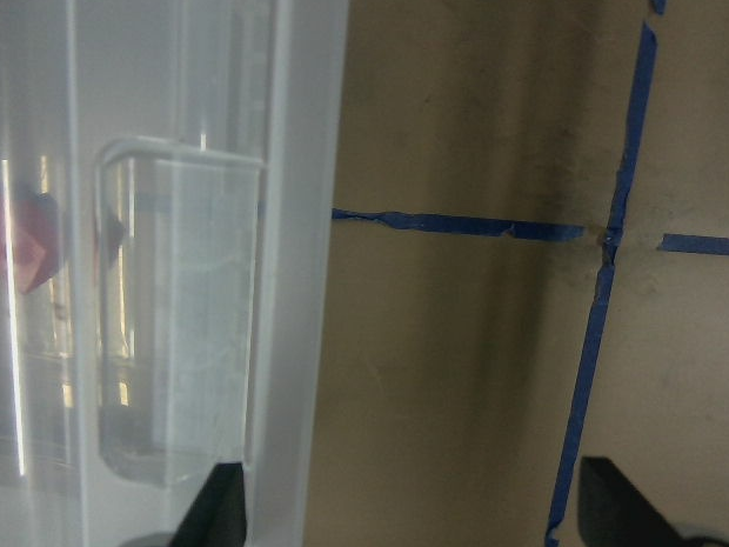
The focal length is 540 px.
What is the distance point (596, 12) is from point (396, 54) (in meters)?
0.107

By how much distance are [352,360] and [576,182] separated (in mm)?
166

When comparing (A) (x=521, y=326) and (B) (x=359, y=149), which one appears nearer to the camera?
(B) (x=359, y=149)

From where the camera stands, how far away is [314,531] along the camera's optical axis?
0.360m

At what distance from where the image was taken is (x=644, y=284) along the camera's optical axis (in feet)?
1.037

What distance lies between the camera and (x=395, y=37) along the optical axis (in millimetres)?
286

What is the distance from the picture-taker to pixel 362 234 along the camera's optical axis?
0.312m

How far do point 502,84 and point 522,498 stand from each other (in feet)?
0.844

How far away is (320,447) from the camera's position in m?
0.345

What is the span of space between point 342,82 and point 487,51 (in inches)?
3.10

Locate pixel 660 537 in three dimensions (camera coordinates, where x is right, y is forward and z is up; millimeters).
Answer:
(60, 109, -54)

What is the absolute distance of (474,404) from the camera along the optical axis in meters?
0.336

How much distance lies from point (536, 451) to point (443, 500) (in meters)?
0.068

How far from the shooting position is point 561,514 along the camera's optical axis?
35.5 centimetres

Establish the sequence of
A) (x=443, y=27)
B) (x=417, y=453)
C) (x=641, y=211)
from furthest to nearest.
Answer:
1. (x=417, y=453)
2. (x=641, y=211)
3. (x=443, y=27)

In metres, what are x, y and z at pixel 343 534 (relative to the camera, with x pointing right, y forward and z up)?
(-0.014, 0.360, -0.173)

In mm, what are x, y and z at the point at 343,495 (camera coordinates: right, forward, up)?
(-13, 353, -144)

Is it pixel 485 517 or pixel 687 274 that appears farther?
pixel 485 517

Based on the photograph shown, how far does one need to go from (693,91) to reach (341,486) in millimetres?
311

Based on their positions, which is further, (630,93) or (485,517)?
(485,517)

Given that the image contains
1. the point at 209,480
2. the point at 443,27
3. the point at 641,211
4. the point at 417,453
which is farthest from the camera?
the point at 417,453

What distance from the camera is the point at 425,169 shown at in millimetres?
303

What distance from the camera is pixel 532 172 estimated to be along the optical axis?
0.302 meters
